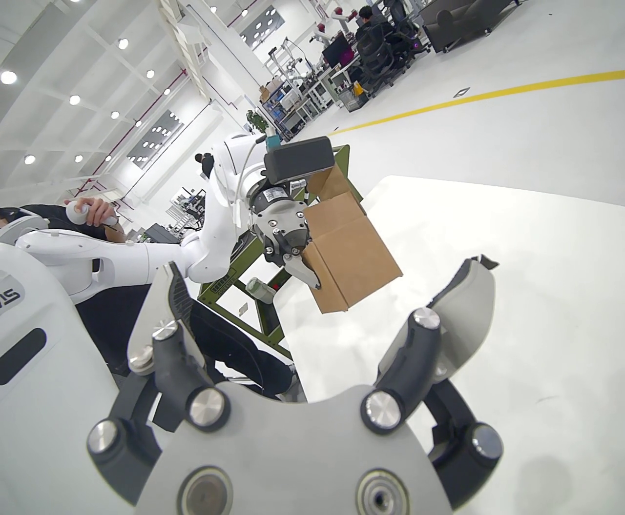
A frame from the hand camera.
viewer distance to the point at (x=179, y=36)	4820 mm
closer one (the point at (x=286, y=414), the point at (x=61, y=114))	The point at (x=286, y=414)
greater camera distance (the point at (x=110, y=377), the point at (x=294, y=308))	The point at (x=294, y=308)
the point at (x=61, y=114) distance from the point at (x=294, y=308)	5807 mm
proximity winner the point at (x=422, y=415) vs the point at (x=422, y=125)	The point at (x=422, y=415)
